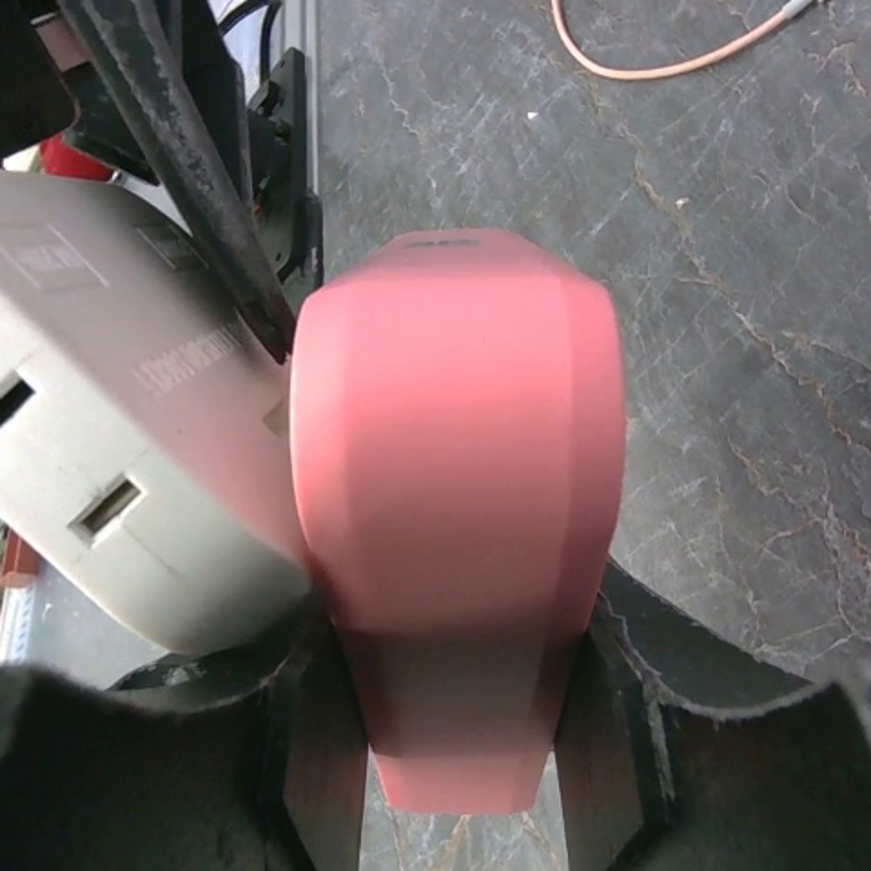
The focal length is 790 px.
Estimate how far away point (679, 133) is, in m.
0.269
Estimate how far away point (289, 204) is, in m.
0.482
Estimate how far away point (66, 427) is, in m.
0.070
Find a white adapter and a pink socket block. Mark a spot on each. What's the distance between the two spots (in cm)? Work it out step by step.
White adapter: pixel (29, 327), depth ≈ 6.8 cm
Pink socket block: pixel (456, 407), depth ≈ 6.9 cm
Gap across the image ≈ 3.8 cm
Depth gap = 6.9 - 6.8 = 0.1 cm
Total distance = √(gap across the image² + depth gap²) = √(3.8² + 0.1²) = 3.8 cm
